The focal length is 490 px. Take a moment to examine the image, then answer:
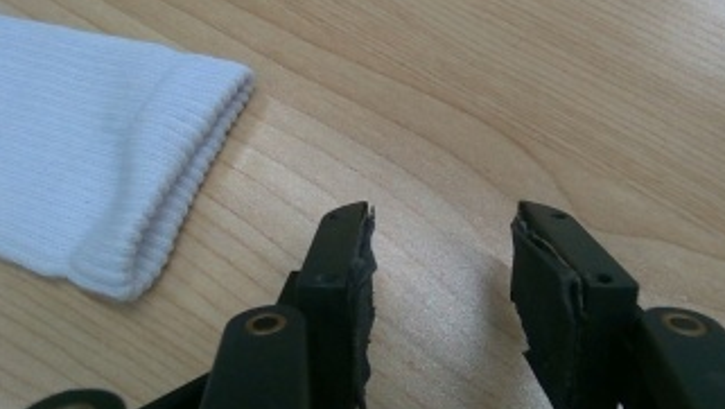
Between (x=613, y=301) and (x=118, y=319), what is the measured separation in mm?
113

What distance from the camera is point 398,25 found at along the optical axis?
155 mm

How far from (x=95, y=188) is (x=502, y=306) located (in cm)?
11.1

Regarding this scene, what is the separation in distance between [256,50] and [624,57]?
0.112m

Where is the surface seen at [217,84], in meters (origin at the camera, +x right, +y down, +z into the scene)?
(-0.039, -0.033, 0.139)

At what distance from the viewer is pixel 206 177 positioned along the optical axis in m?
0.140

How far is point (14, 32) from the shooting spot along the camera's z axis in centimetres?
16.0

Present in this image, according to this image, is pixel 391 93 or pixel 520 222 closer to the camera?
pixel 520 222

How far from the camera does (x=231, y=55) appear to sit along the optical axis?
15.6cm

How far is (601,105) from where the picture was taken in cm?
13.7

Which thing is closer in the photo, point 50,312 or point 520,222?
point 520,222

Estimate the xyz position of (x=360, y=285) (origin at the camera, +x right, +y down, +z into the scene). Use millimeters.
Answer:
(0, 13, 78)

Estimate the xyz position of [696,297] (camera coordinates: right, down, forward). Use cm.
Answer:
(8.2, 2.3, 11.3)

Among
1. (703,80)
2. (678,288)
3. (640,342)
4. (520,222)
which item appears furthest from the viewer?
(703,80)

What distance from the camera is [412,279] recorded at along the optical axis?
122mm

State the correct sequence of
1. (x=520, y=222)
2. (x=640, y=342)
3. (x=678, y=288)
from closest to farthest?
(x=640, y=342) → (x=520, y=222) → (x=678, y=288)

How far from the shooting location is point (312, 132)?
0.142 meters

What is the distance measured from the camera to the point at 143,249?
0.415ft

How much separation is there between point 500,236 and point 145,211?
8.9 cm

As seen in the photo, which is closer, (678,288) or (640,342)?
(640,342)

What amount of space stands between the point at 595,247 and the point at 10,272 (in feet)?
0.461

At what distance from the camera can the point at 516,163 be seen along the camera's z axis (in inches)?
5.21

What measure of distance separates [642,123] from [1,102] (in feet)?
0.606
